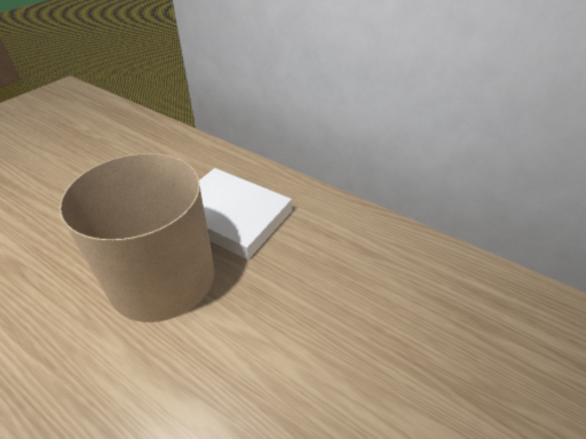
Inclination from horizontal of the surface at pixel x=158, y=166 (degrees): 89
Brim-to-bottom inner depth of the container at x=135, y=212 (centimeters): 14
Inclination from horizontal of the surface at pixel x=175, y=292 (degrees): 89
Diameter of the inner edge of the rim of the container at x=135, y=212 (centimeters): 14
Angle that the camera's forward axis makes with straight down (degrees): 46
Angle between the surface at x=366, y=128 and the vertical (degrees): 0
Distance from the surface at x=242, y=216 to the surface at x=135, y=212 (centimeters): 14
